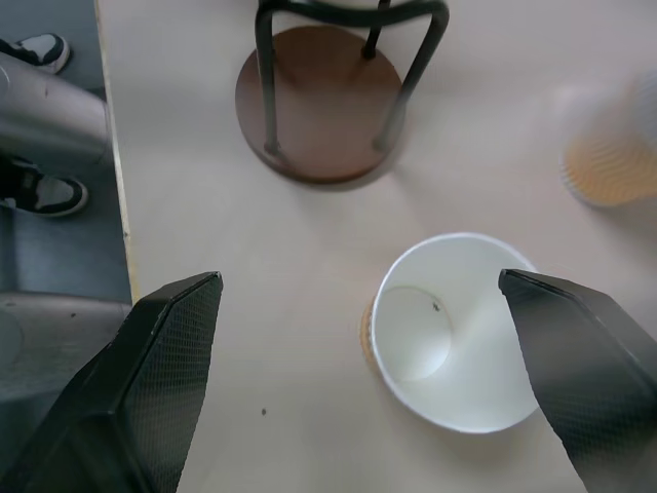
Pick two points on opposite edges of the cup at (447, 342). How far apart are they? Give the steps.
Physical size ≈ 7.1 cm
Opposite edges: (445, 234), (450, 427)
Size in pixels = √((450 − 445)² + (427 − 234)²) = 193 px
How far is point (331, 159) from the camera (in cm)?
24.6
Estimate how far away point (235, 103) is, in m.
0.247
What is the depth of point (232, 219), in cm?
23.8
